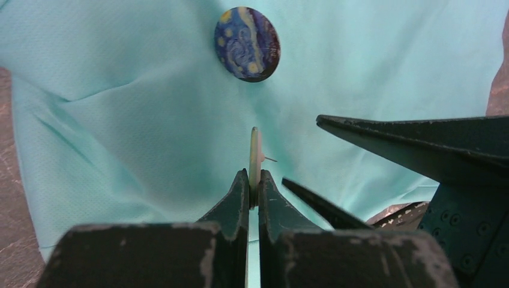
[INFO] the small shiny dark disc physical width (cm): 4.4
